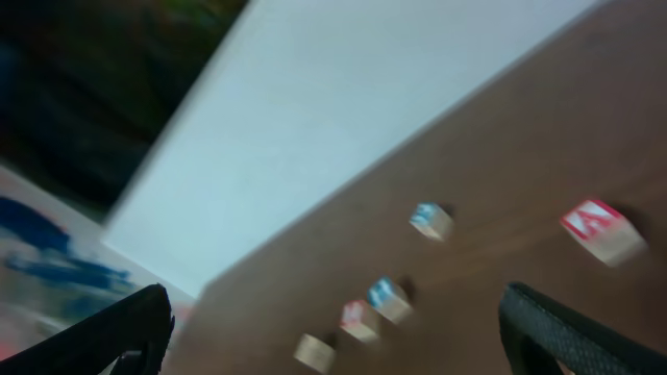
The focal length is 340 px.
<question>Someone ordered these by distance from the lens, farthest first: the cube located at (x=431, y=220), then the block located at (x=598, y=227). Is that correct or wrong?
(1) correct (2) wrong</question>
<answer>1</answer>
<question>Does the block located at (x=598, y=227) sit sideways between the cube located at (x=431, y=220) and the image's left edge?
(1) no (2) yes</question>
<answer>1</answer>
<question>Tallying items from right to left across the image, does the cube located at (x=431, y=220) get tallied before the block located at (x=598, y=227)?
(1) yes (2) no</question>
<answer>2</answer>
